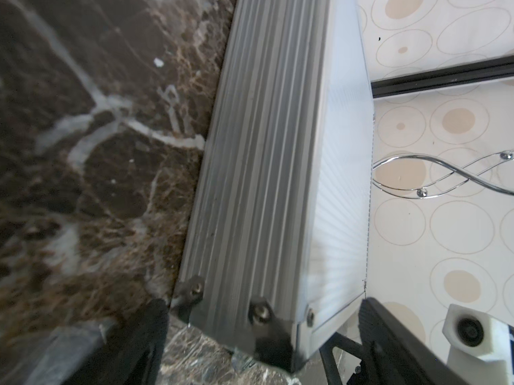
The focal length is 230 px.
EE-frame delta to the ribbed silver case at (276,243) = right by 0.6 cm / up by 3.1 cm / forward by 0.4 cm
